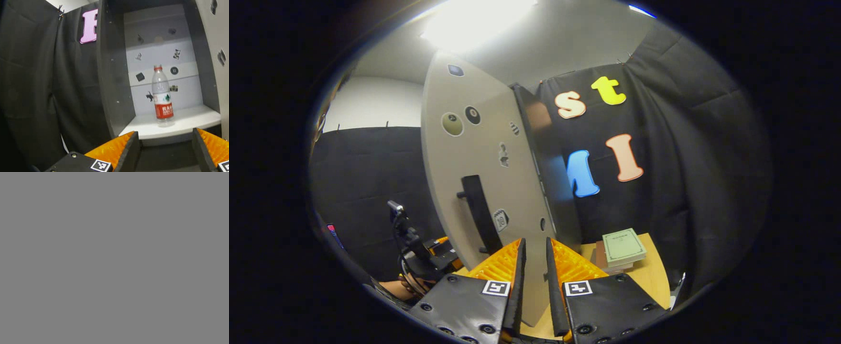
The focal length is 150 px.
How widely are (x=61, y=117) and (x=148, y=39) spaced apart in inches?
40.05

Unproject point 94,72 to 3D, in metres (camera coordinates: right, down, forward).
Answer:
(-0.148, -0.101, 1.037)

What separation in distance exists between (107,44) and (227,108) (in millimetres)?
452

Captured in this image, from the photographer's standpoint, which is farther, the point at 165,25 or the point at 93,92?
the point at 93,92

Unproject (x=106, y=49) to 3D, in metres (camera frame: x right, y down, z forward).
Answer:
(-0.032, -0.140, 0.493)

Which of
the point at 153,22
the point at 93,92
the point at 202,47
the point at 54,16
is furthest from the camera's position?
the point at 54,16

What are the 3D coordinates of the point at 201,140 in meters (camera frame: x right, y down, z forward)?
(0.076, 0.065, 0.112)

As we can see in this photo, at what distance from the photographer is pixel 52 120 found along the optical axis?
1.203 meters

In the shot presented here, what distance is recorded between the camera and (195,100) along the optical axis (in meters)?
0.608

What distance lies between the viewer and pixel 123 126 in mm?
519

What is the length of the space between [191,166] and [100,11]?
74.1 centimetres

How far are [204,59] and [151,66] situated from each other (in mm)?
271

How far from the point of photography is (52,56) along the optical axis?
1325 mm

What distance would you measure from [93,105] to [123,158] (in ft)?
3.125

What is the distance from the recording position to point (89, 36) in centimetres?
110.2

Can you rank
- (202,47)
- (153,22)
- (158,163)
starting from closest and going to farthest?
(202,47)
(158,163)
(153,22)

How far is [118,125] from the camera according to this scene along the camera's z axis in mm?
481

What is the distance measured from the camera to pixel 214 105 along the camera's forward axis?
42.7cm

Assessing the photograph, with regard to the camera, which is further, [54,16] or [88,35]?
[54,16]

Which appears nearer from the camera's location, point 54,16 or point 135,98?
point 135,98

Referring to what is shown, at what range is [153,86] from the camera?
46.0 cm

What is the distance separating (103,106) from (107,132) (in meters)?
0.655

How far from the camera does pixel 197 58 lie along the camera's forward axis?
1.764 feet
